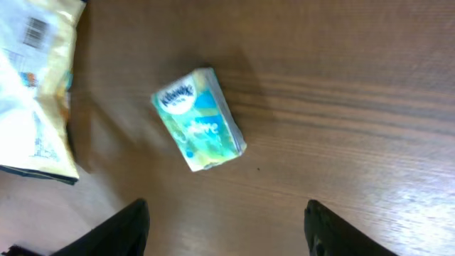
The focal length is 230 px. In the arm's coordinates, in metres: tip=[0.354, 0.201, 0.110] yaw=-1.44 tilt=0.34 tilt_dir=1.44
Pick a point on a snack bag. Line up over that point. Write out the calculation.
Snack bag: pixel (35, 84)
Going straight down, the gripper lands at: (268, 126)
Gap right in the image ≈ -0.221 m
Gap up in the image ≈ 0.028 m
Image right, in the arm's axes = (cos(yaw), sin(yaw)) = (cos(-1.44), sin(-1.44)) = (0.130, -0.991)
Image up, in the arm's axes = (-sin(yaw), cos(yaw)) = (0.991, 0.130)
Move = gap right × image right + gap up × image up = -0.221 × (0.130, -0.991) + 0.028 × (0.991, 0.130) = (-0.001, 0.223) m
Target = tip + move = (0.354, 0.201) + (-0.001, 0.223) = (0.353, 0.424) m
Distance to move = √((-0.001)² + 0.223²) = 0.223 m
Lined up already (within 0.02 m)? 0.223 ≥ 0.02, so no
